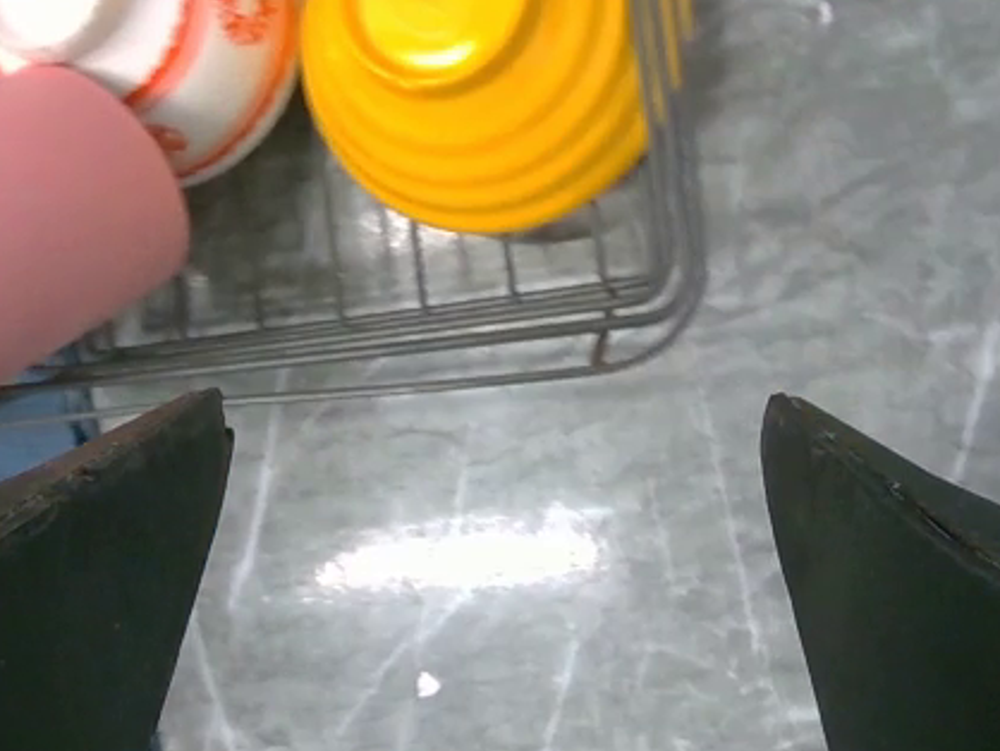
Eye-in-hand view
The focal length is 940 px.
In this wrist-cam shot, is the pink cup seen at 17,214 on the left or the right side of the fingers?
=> left
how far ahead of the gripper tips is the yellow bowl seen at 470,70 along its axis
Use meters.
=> 0.125 meters
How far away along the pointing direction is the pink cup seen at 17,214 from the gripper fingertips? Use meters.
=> 0.092 meters
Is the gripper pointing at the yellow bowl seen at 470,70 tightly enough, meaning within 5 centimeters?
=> yes
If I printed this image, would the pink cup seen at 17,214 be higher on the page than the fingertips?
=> yes
